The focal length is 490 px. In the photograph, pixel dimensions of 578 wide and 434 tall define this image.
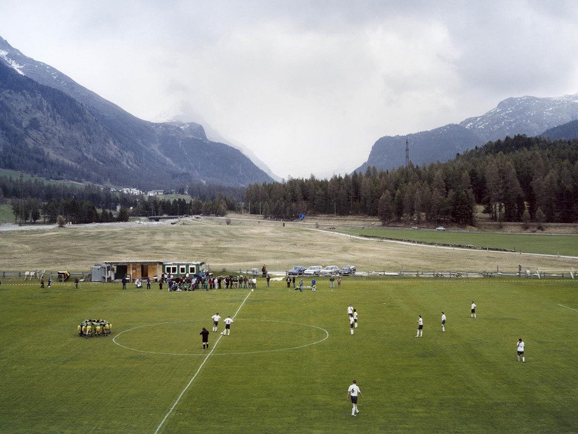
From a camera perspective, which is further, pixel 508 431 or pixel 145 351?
pixel 145 351

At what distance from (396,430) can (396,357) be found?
458 inches

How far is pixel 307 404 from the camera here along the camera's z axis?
27.3 metres

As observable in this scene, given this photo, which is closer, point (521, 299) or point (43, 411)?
point (43, 411)

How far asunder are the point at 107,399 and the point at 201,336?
1411cm

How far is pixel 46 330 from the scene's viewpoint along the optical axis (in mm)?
42975

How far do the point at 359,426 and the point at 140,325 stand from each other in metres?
27.1

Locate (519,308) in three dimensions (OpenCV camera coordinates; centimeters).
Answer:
(2502, 999, 5347)

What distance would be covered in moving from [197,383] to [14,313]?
3003cm

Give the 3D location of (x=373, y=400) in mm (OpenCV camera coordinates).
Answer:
(4840, 10466, 27881)

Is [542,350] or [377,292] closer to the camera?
[542,350]

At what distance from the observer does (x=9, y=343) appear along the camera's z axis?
38.7 metres

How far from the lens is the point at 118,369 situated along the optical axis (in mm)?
32864

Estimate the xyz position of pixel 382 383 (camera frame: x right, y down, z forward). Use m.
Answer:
(5.84, 10.36, 30.46)

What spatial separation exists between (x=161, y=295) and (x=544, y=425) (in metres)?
48.1

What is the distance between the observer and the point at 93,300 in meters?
57.8

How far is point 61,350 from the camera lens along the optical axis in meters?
36.9

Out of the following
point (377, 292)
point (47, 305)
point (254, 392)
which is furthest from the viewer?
point (377, 292)

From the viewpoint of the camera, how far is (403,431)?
24034 millimetres

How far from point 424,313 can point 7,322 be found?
134 feet

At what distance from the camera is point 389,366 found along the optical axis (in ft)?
110

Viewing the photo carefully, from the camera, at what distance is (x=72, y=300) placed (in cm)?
5768

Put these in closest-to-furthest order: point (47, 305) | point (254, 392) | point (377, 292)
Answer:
point (254, 392), point (47, 305), point (377, 292)
